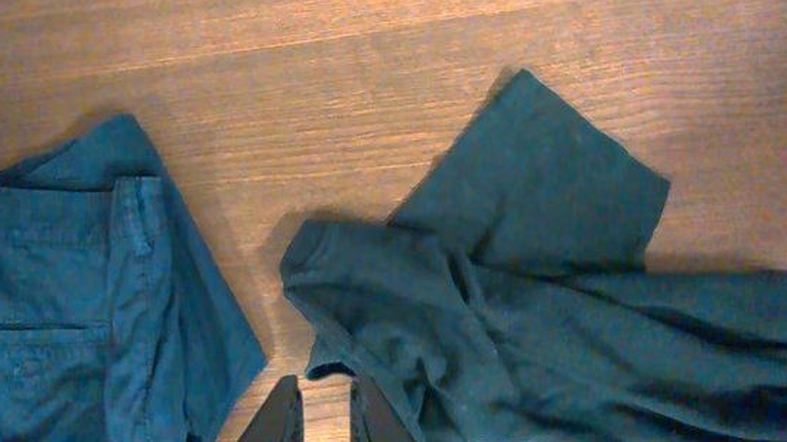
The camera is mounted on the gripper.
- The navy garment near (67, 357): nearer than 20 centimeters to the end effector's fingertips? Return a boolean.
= false
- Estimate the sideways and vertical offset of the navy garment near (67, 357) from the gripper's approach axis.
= 18.2 centimeters left; 14.7 centimeters down
